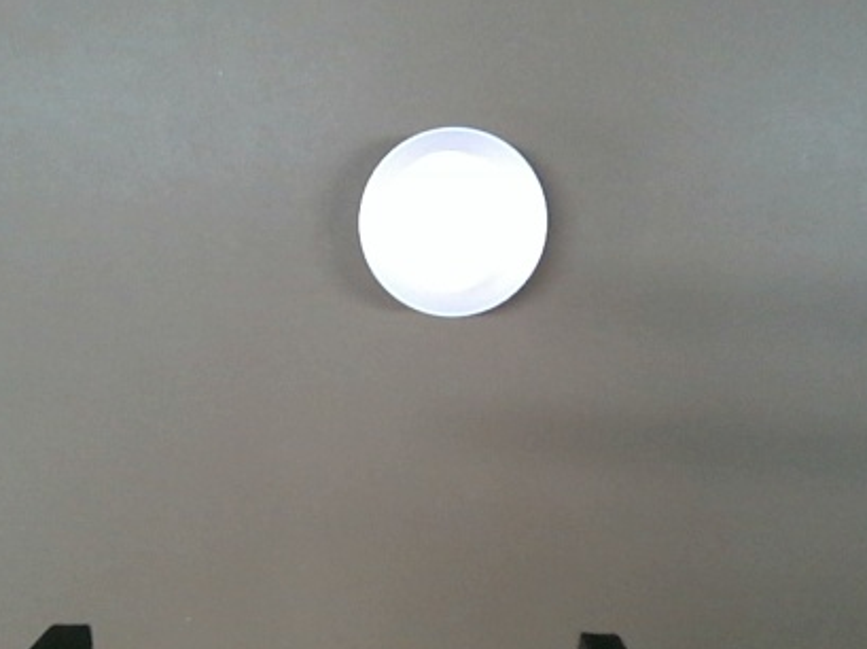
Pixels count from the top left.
Any idea how wide the pink bowl is in mm? Number only.

128

Range to the pink bowl in mm? Number only.

564

